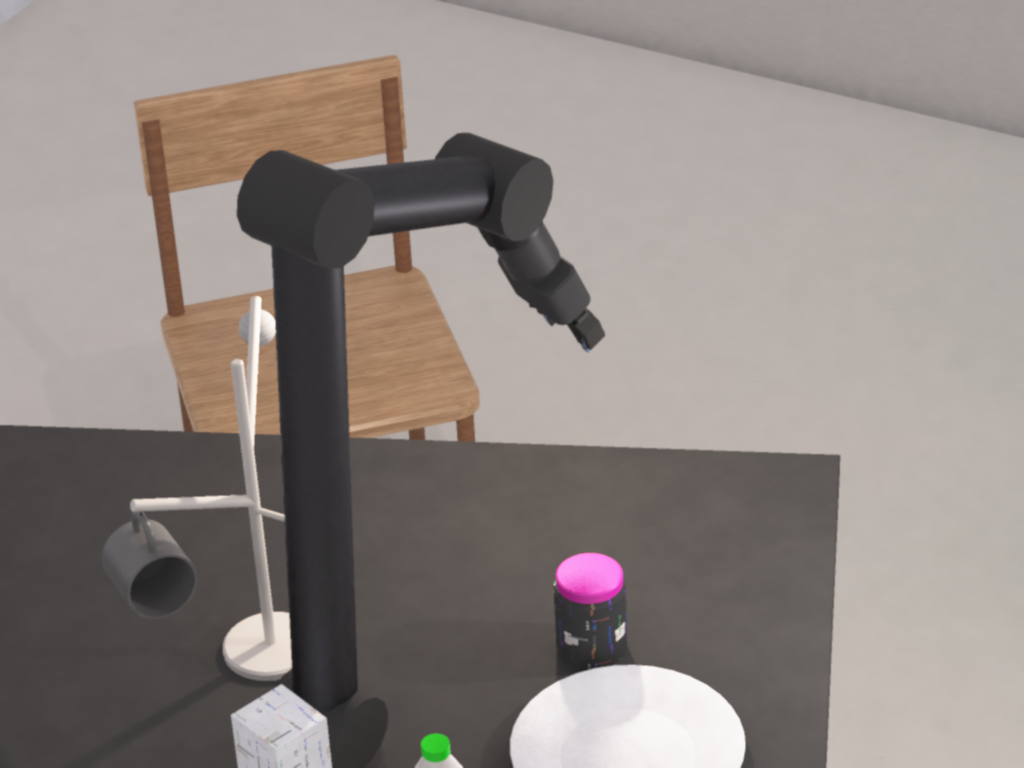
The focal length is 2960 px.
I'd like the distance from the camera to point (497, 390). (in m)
5.35

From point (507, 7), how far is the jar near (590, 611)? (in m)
3.29

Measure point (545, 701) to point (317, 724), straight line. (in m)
0.36

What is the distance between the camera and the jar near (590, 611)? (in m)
3.36

